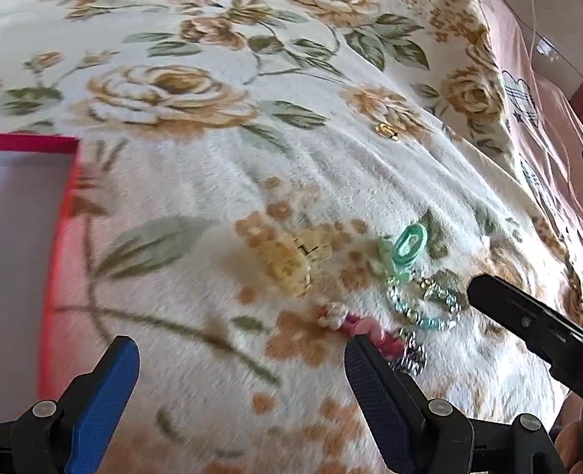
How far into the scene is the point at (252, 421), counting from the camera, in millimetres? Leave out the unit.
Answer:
165
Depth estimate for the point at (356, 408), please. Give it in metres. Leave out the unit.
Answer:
0.190
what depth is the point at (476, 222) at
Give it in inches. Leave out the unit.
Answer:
14.6
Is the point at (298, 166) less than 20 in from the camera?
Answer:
yes
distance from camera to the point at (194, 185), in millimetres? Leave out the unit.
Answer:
241
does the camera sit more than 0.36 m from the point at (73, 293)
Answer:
no
